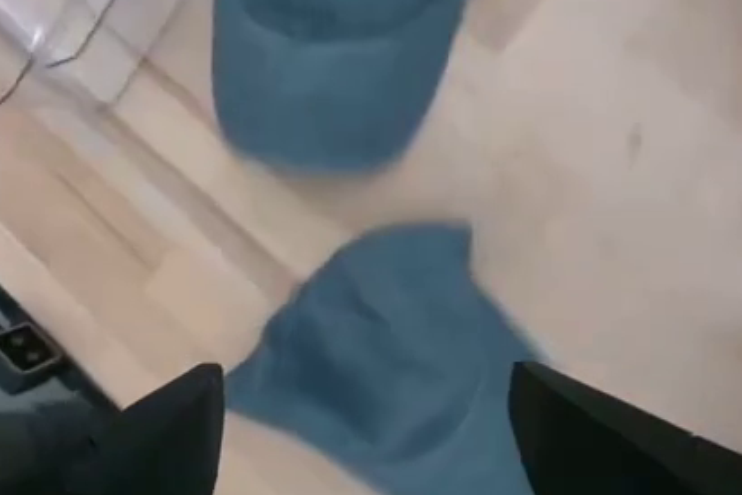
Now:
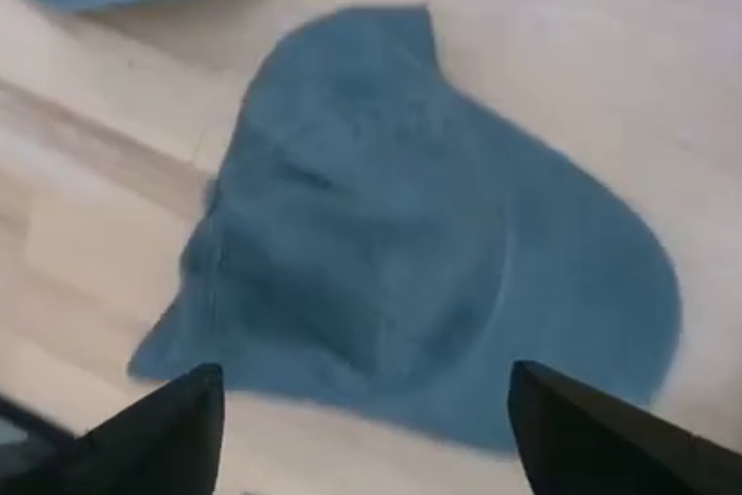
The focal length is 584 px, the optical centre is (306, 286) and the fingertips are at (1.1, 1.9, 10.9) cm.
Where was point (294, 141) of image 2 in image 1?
[366, 282]
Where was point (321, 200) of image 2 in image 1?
[372, 328]
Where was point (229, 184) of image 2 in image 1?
[312, 292]
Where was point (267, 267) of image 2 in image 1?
[324, 354]
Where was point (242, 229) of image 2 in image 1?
[312, 324]
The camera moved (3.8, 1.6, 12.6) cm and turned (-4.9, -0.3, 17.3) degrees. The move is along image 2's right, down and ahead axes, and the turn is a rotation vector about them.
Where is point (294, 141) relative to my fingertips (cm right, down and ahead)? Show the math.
In image 1: (366, 282)
Lens distortion: small
Corrected for the turn = (366, 282) rotated by (4.9, 0.3, -17.3) degrees = (358, 214)
Parallax in y = 214 - 141 = 73 px
Pixels from centre = 214 - 286 = -72 px
Depth = (focal length * move down - pixels from centre * move ahead) / parallax = (584 * 1.6 - (-72) * 12.6) / 73 = (934.4 - (-907.2)) / 73 = 1841.6 / 73 = 25.2 cm
Right of the camera = (x - centre x) * depth / focal length = (294 - 306) * 25.2 / 584 = -0.5 cm
Down from the camera = (y - centre y) * depth / focal length = (141 - 286) * 25.2 / 584 = -6.3 cm
Offset = (right, down, depth) - fingertips = (-0.5, -6.3, 25.2) - (1.1, 1.9, 10.9) = (-1.6, -8.2, 14.3) cm
Between the fingers? no
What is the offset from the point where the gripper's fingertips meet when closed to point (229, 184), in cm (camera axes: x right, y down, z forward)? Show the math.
In image 1: (312, 292)
Lens distortion: small
Corrected for the turn = (312, 292) rotated by (4.9, 0.3, -17.3) degrees = (309, 240)
Parallax in x = 309 - 229 = 80 px
Pixels from centre = 309 - 306 = 3 px
Depth = (focal length * move right - pixels from centre * move ahead) / parallax = (584 * 3.8 - 3 * 12.6) / 80 = (2219.2 - 37.8) / 80 = 2181.4 / 80 = 27.3 cm
Right of the camera = (x - centre x) * depth / focal length = (229 - 306) * 27.3 / 584 = -3.6 cm
Down from the camera = (y - centre y) * depth / focal length = (184 - 286) * 27.3 / 584 = -4.8 cm
Offset = (right, down, depth) - fingertips = (-3.6, -4.8, 27.3) - (1.1, 1.9, 10.9) = (-4.7, -6.7, 16.4) cm
Between the fingers? no
